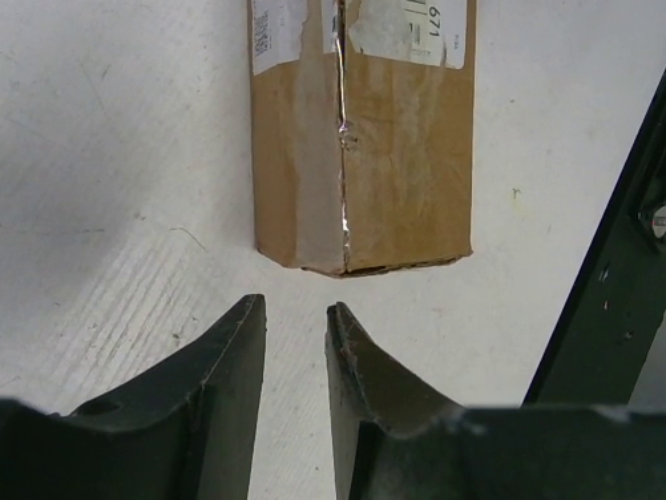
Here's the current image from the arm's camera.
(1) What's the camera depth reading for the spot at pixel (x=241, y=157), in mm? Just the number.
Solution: 244
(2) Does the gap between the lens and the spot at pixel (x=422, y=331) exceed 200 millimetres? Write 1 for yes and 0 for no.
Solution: 1
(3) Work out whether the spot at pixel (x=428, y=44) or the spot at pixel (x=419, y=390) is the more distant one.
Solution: spot at pixel (x=428, y=44)
